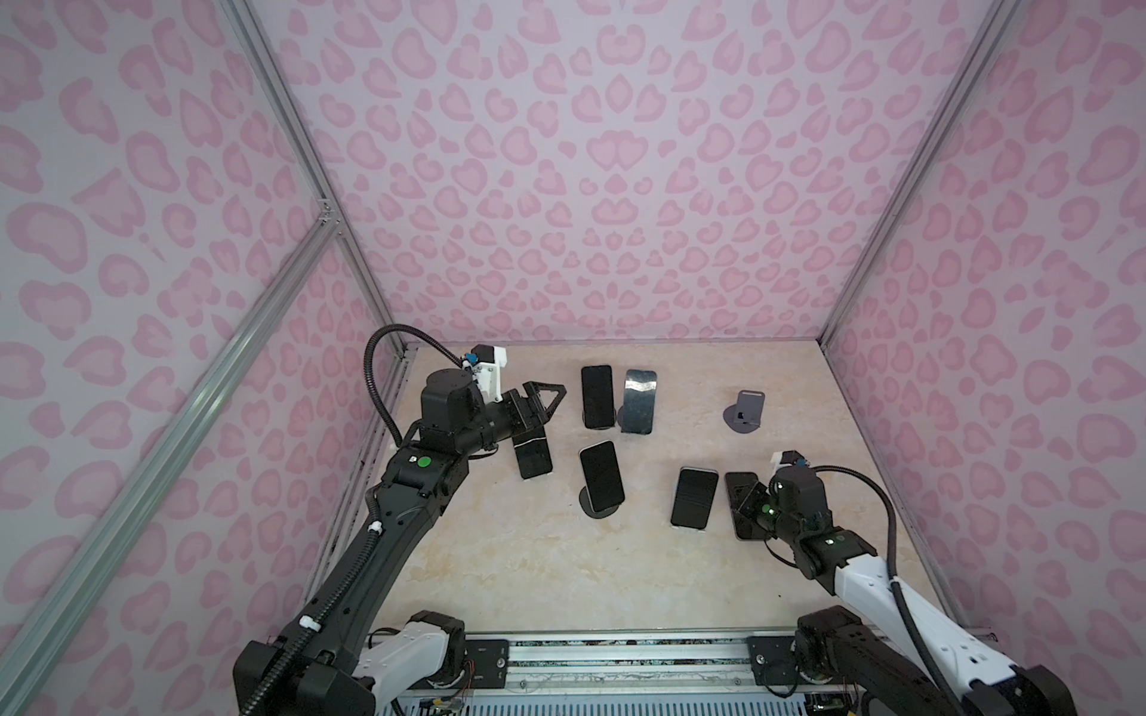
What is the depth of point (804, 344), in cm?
124.2
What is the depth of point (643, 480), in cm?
96.9
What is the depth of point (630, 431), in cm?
101.6
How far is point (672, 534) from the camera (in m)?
0.89
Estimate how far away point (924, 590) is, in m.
0.83
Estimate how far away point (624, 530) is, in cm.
89.8
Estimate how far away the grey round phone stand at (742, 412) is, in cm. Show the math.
Physical span ≈ 10.8 cm
Edge pixels: (740, 434), (745, 389)
Span in pixels = √((745 - 740)² + (434 - 389)²) = 45 px
Focal length ≈ 450 px
Distance = focal length × physical span / span in pixels = 450 × 10.8 / 45 = 108.0 cm
